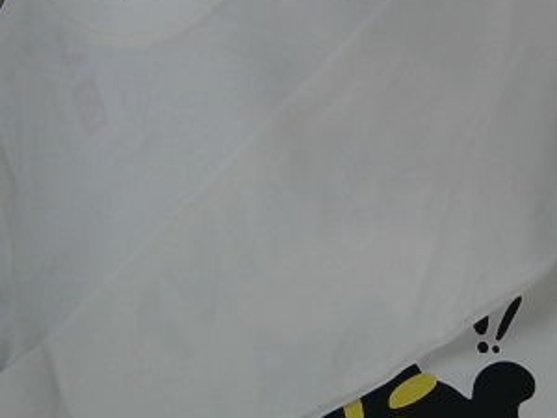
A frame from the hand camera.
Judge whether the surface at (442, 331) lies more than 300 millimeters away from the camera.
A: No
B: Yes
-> B
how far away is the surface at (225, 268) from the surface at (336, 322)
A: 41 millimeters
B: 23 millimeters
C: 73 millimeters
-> C
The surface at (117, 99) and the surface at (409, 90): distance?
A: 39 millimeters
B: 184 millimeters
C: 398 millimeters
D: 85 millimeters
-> B
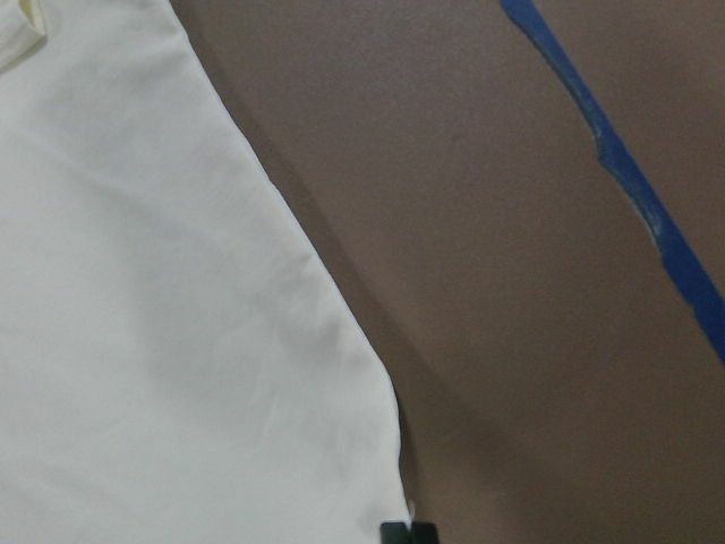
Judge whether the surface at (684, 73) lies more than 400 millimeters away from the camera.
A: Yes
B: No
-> B
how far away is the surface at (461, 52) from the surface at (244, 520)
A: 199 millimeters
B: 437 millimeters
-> A
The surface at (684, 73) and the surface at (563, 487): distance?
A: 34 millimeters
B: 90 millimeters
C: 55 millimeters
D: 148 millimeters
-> D
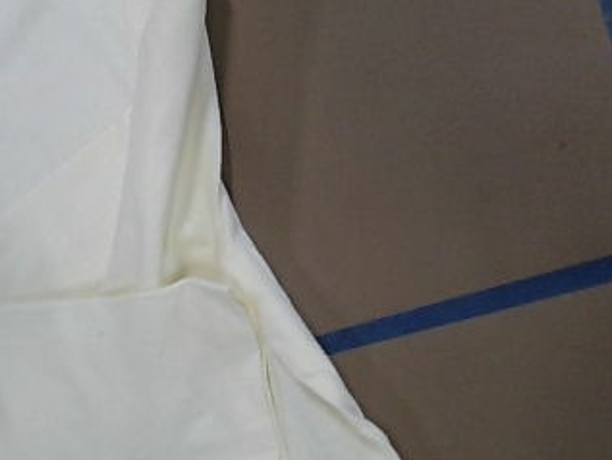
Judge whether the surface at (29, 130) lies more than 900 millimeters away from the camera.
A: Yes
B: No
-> B
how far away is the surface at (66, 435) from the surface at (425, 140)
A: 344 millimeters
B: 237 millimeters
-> B
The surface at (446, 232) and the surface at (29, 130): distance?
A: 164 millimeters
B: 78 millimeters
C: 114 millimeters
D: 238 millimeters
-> D
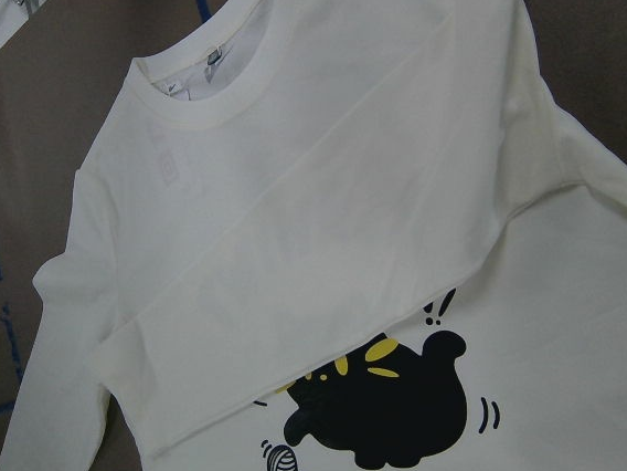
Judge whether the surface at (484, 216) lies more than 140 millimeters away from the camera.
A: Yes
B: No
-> A
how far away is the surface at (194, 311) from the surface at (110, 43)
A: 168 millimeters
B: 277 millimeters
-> B
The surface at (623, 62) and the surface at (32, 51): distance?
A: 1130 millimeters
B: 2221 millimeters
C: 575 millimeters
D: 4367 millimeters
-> C
